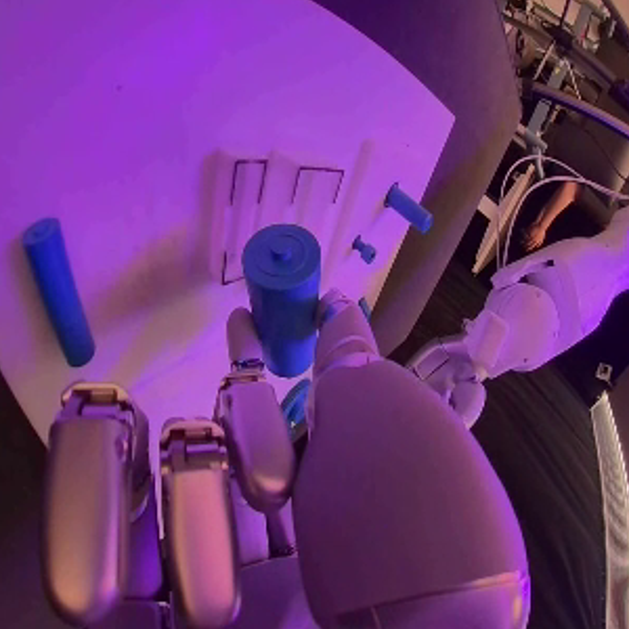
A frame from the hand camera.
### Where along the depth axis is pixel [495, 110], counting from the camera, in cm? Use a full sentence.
Pixel [495, 110] appears at a camera distance of 37.7 cm.

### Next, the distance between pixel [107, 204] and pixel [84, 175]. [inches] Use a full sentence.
The estimated distance from pixel [84, 175] to pixel [107, 204] is 0.6 in.

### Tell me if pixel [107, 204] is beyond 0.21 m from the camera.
no

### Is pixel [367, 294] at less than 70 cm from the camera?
yes

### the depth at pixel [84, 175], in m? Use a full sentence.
From the lens, pixel [84, 175] is about 0.080 m away.

